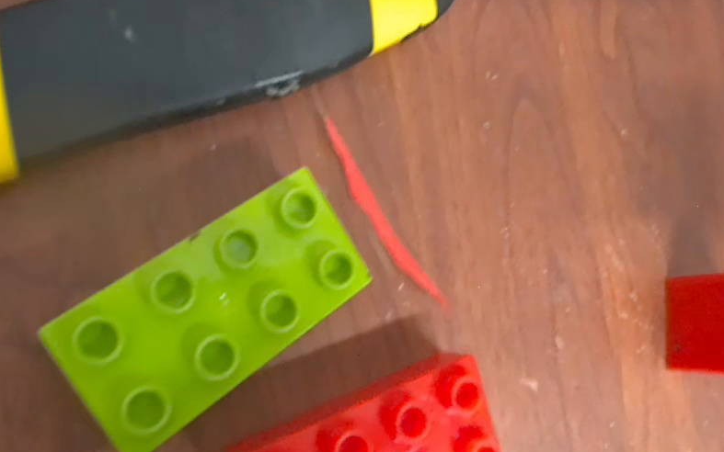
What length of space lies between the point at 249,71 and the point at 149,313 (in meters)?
0.057

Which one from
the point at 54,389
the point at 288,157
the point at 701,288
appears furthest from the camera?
the point at 701,288

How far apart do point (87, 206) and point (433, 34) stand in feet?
0.350

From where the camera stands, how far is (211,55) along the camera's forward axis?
153 mm

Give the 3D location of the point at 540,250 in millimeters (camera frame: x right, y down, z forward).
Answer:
(59, 8, 197)

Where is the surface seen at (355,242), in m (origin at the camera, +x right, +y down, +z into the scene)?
(0.000, 0.004, 0.176)

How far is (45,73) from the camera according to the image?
0.141 m

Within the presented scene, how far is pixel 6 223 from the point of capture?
15.0 centimetres

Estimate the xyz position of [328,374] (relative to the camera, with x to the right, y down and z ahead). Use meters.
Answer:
(-0.007, 0.037, 0.170)

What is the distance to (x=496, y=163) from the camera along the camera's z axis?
0.640 ft

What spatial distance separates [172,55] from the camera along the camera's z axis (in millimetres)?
150

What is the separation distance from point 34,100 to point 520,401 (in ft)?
0.480

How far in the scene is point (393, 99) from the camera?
0.185 meters

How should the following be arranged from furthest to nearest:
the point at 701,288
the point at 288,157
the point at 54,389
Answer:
the point at 701,288, the point at 288,157, the point at 54,389

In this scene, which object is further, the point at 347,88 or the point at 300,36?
the point at 347,88

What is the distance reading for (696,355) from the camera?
0.198 metres

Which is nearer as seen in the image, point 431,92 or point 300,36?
point 300,36

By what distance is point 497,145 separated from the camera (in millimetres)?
196

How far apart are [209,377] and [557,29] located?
0.156 meters

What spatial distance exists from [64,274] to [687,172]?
208 mm

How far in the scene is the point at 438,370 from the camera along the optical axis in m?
0.160

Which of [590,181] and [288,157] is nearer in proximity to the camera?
[288,157]

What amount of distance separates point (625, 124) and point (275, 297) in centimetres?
14.4
